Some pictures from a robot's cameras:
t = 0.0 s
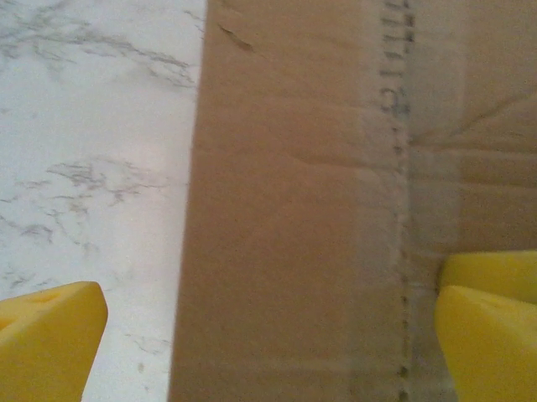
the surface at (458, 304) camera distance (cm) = 8.5
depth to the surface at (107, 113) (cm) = 28.2
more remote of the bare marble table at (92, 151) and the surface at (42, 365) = bare marble table at (92, 151)
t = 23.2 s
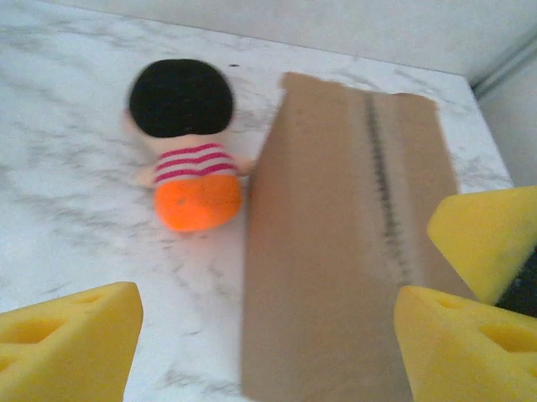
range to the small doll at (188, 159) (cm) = 29.8
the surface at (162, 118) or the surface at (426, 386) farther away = surface at (162, 118)
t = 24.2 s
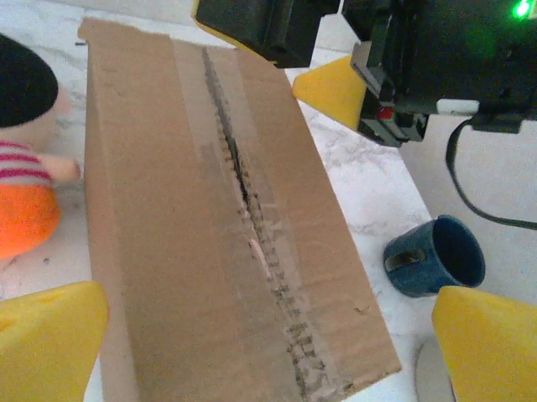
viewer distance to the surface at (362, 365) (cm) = 16.0
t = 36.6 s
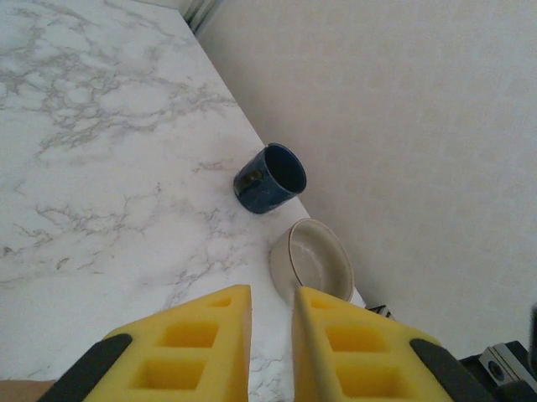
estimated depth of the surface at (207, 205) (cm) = 48.0
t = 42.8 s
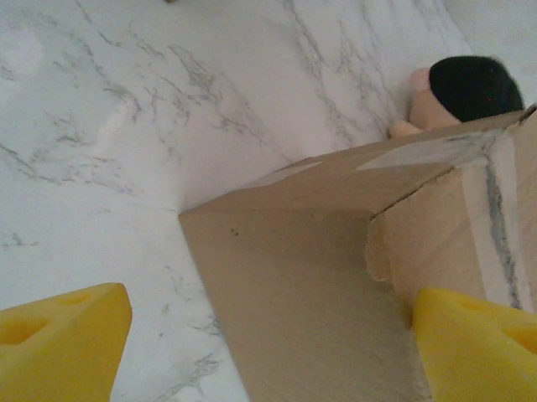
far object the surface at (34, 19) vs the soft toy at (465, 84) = soft toy at (465, 84)
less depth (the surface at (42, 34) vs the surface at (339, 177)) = surface at (339, 177)
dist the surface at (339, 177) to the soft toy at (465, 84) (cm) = 25.8
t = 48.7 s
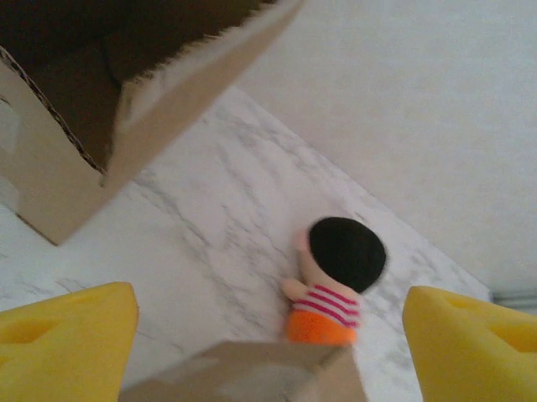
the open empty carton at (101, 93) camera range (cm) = 34.2
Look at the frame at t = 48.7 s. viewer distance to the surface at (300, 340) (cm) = 35.8
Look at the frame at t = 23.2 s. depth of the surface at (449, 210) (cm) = 11.1
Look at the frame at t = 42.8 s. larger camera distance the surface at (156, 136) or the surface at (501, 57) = surface at (501, 57)
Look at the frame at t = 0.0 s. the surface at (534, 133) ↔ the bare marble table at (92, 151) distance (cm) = 29.4
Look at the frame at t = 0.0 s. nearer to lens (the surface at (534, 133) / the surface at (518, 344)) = surface at (518, 344)
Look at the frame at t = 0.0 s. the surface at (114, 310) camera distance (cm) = 25.9
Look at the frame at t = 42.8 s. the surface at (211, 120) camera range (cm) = 24.0
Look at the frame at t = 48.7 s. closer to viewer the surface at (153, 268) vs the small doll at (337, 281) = surface at (153, 268)
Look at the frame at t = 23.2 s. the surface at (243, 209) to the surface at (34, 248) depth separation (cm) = 7.8
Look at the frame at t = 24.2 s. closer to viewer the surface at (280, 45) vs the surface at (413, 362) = surface at (280, 45)
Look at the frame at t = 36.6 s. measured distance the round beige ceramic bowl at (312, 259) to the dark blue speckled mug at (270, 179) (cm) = 18.0
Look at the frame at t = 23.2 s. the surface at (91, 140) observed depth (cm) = 34.9
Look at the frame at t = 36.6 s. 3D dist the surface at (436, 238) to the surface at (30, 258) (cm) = 59.8
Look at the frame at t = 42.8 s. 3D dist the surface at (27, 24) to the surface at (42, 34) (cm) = 0.7
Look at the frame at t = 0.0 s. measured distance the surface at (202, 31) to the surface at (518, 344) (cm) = 31.3
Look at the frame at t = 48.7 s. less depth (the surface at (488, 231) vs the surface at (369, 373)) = surface at (369, 373)
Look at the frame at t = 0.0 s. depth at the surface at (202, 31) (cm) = 29.6
